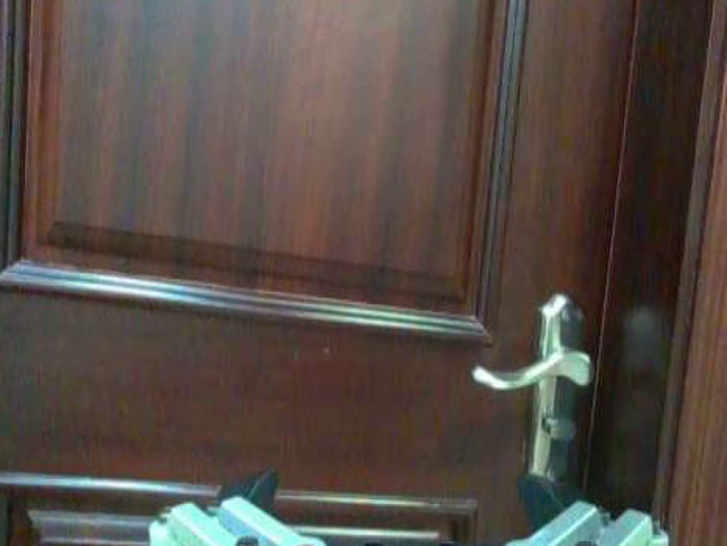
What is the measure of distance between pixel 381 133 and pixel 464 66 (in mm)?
93

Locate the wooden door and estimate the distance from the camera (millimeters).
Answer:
(259,172), 462 millimeters

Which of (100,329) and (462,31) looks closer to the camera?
(100,329)

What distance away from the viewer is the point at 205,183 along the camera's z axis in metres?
0.456

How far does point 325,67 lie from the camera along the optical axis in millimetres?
468

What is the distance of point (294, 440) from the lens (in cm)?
47.1

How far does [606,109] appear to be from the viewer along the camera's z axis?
0.504m

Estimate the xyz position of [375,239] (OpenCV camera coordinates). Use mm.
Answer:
(12, -23, 479)

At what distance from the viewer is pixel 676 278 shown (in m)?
0.426

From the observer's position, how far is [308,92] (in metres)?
0.467

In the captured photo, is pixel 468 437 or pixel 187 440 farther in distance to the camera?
pixel 468 437

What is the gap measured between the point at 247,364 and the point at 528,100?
1.071ft

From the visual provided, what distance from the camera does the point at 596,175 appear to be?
0.505 metres

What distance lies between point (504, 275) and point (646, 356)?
0.138 meters

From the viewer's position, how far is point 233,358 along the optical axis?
46.1 centimetres

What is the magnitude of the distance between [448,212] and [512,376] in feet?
0.427

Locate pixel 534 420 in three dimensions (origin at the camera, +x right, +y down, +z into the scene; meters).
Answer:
(0.172, 0.111, 0.497)
